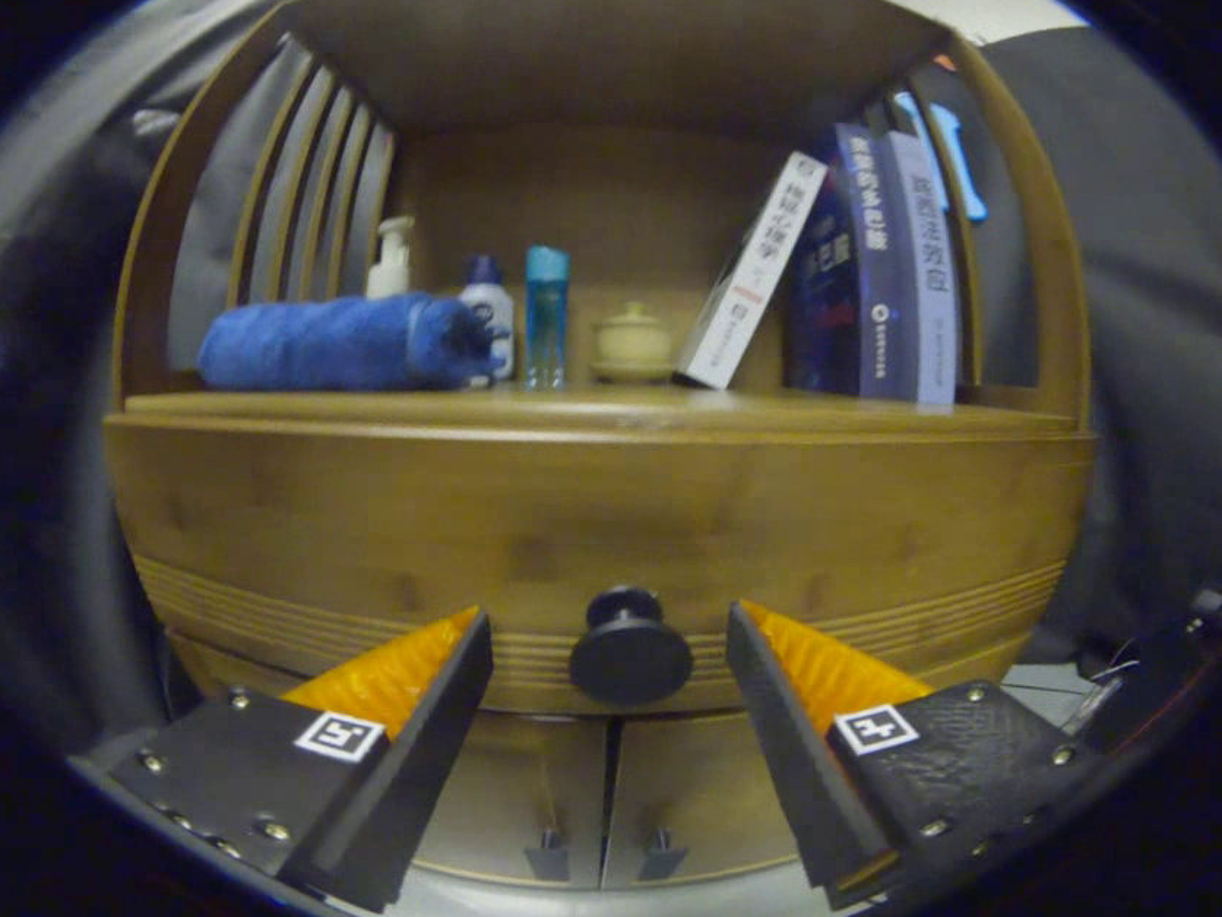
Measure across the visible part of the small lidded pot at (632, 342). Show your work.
Physical size: about 6.8 cm
Opposite edges: (594, 342), (673, 342)
Size in pixels = 673 - 594 = 79 px
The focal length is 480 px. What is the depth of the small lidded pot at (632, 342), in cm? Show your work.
Distance from the camera = focal length * physical size / size in pixels = 480 * 6.8 / 79 = 41.3 cm
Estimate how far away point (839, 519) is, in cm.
15.7
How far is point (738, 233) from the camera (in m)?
0.49
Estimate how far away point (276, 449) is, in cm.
14.3
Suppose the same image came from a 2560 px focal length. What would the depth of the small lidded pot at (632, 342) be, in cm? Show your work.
Distance from the camera = focal length * physical size / size in pixels = 2560 * 6.8 / 79 = 220.4 cm
